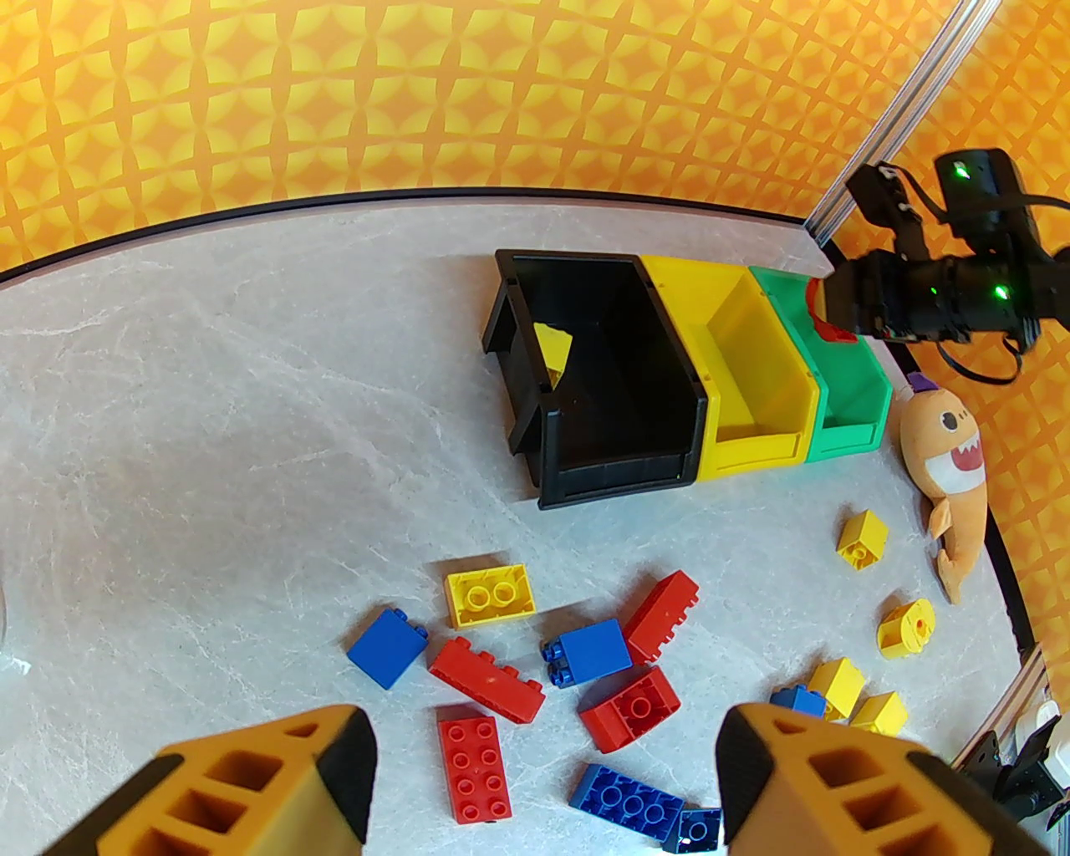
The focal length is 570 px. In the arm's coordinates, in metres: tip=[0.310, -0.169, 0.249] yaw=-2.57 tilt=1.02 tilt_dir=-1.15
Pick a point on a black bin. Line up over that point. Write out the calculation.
Black bin: at (619, 429)
Going straight down, the gripper lands at: (406, 732)
Error right in the picture ≈ 0.147 m
Error up in the picture ≈ 0.223 m
Picture right, in the arm's axes = (cos(yaw), sin(yaw)) = (cos(-2.57), sin(-2.57)) = (-0.841, -0.541)
Picture up, in the arm's axes = (-sin(yaw), cos(yaw)) = (0.541, -0.841)
Move = error right × picture right + error up × picture up = 0.147 × (-0.841, -0.541) + 0.223 × (0.541, -0.841) = (-0.003, -0.267) m
Goal = tip + move = (0.310, -0.169) + (-0.003, -0.267) = (0.307, -0.436) m
Length of the move = √((-0.003)² + (-0.267)²) = 0.267 m
Lined up already (within 0.02 m)? 0.267 ≥ 0.02, so no
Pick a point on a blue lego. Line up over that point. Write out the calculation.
Blue lego: at (391, 643)
Going straight down, the gripper lands at: (406, 732)
Error right in the picture ≈ -0.011 m
Error up in the picture ≈ 0.052 m
Picture right, in the arm's axes = (cos(yaw), sin(yaw)) = (cos(-2.57), sin(-2.57)) = (-0.841, -0.541)
Picture up, in the arm's axes = (-sin(yaw), cos(yaw)) = (0.541, -0.841)
Move = error right × picture right + error up × picture up = -0.011 × (-0.841, -0.541) + 0.052 × (0.541, -0.841) = (0.037, -0.038) m
Goal = tip + move = (0.310, -0.169) + (0.037, -0.038) = (0.347, -0.207) m
Length of the move = √(0.037² + (-0.038)²) = 0.053 m
Lined up already (within 0.02 m)? 0.053 ≥ 0.02, so no
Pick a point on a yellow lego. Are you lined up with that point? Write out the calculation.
Yellow lego: at (496, 593)
Going straight down, the gripper lands at: (406, 732)
Error right in the picture ≈ 0.051 m
Error up in the picture ≈ 0.088 m
Picture right, in the arm's axes = (cos(yaw), sin(yaw)) = (cos(-2.57), sin(-2.57)) = (-0.841, -0.541)
Picture up, in the arm's axes = (-sin(yaw), cos(yaw)) = (0.541, -0.841)
Move = error right × picture right + error up × picture up = 0.051 × (-0.841, -0.541) + 0.088 × (0.541, -0.841) = (0.005, -0.102) m
Goal = tip + move = (0.310, -0.169) + (0.005, -0.102) = (0.315, -0.271) m
Length of the move = √(0.005² + (-0.102)²) = 0.102 m
Lined up (within 0.02 m)? 0.102 ≥ 0.02, so no
